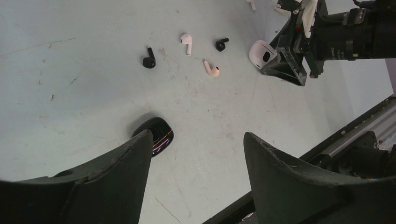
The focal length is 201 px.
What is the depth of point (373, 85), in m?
0.523
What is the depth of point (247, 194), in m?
0.348
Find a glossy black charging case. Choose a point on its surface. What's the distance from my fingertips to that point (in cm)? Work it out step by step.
Where the fingertips would meet: at (196, 136), depth ≈ 14.9 cm
Glossy black charging case: at (158, 133), depth ≈ 26.6 cm
Forward = object depth - fingertip depth = 26.6 - 14.9 = 11.7 cm
Right of the fingertips ≈ -5.2 cm
Down from the fingertips ≈ 1.0 cm
Distance = √(forward² + right² + down²) = √(11.7² + (-5.2)² + 1.0²) = 12.8 cm
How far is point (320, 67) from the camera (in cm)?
27.8
